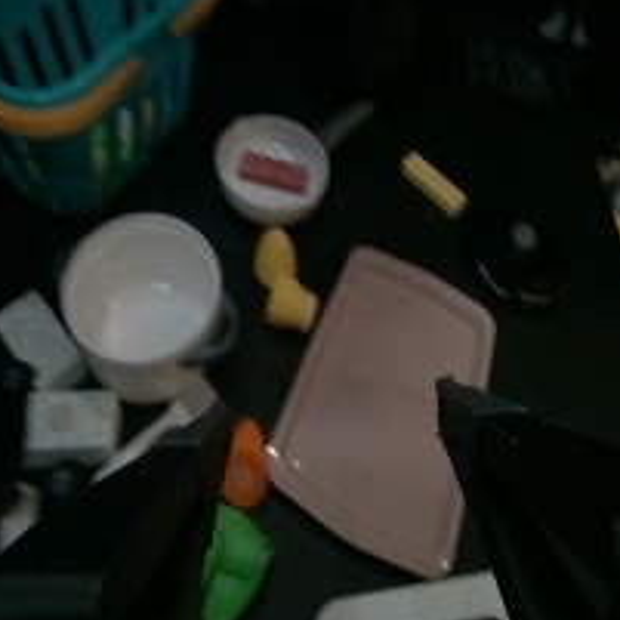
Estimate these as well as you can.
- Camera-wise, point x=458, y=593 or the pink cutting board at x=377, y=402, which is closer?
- It's point x=458, y=593.
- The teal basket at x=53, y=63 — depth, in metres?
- The teal basket at x=53, y=63 sits about 0.521m away.
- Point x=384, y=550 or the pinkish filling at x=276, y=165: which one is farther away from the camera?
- The pinkish filling at x=276, y=165 lies farther out.
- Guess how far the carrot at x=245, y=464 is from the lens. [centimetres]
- That's 32.8cm.
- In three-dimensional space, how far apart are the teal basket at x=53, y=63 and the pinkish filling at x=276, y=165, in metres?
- I'd say 0.248m.
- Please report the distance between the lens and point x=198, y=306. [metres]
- Roughly 0.384m from the viewpoint.
